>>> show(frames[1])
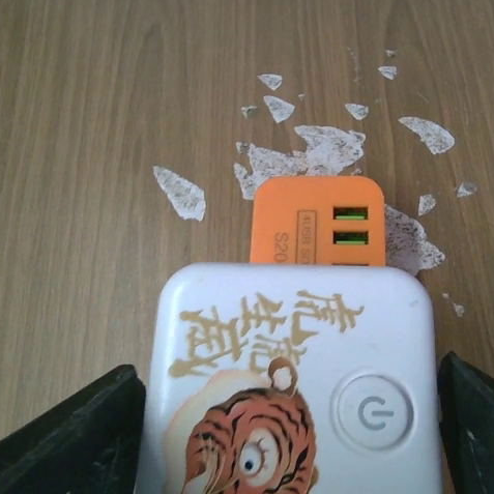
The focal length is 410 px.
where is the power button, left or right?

Right

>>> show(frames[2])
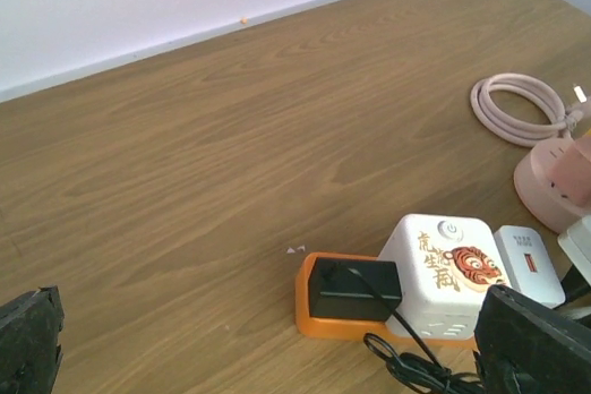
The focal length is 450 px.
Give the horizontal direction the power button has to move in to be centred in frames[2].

Left

